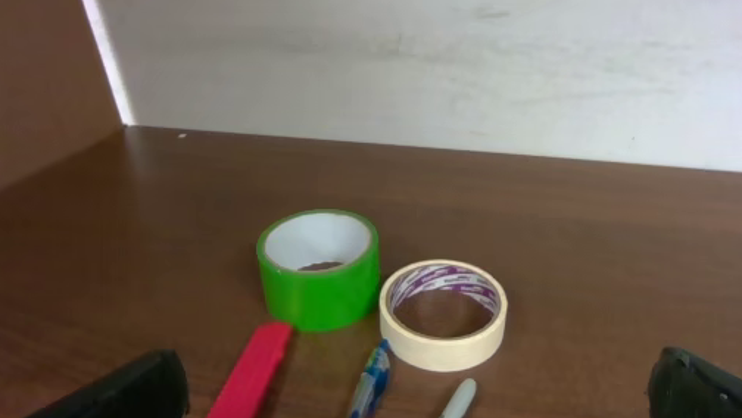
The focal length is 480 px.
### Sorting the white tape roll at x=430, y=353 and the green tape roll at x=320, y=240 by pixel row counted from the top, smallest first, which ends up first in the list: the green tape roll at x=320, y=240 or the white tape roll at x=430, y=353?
the green tape roll

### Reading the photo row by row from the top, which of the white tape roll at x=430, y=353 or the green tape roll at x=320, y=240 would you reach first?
the green tape roll

